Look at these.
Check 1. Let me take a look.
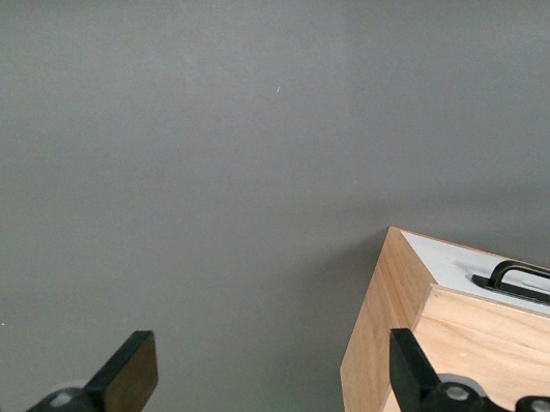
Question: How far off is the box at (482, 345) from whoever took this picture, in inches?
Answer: 15.6 inches

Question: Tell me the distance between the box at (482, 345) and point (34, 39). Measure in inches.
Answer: 26.6 inches

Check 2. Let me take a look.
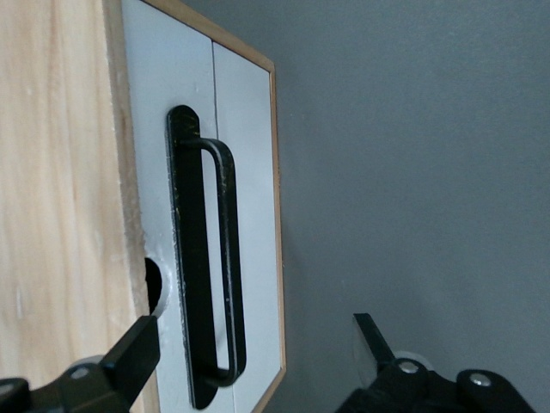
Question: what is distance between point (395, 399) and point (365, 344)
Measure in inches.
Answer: 1.7 inches

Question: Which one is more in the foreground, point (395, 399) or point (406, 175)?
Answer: point (395, 399)

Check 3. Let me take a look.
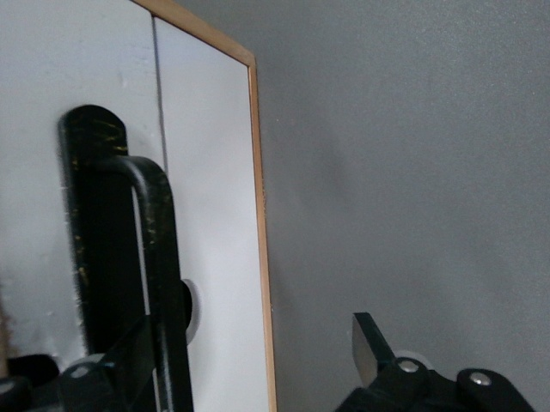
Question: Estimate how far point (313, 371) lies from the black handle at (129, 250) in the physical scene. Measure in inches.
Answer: 8.4 inches

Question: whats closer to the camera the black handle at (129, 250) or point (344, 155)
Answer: the black handle at (129, 250)

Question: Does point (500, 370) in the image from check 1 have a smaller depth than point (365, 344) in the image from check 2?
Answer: no

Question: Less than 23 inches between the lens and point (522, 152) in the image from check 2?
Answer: yes

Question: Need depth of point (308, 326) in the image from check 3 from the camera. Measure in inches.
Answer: 11.3 inches

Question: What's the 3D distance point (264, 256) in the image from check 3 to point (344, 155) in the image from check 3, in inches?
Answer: 4.3 inches

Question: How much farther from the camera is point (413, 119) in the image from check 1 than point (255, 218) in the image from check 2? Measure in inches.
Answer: 9.2 inches

